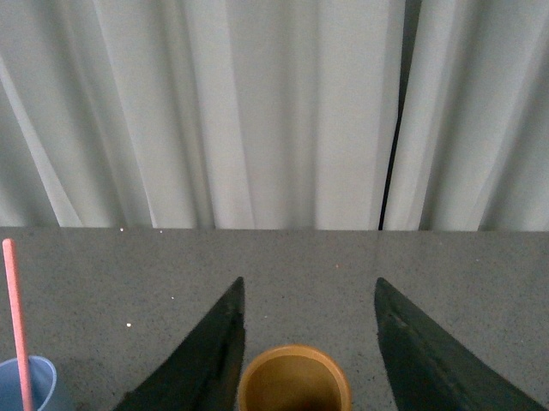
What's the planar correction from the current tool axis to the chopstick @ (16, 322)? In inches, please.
Left by 9.1 in, then down by 6.3 in.
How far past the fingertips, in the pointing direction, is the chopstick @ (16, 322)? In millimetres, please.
Around 127 mm.
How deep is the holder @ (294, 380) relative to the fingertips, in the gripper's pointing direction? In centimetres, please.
Around 10.4 cm.
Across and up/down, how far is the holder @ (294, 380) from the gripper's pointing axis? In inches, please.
Right by 0.3 in, then down by 8.0 in.
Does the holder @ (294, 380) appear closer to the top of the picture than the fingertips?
No.
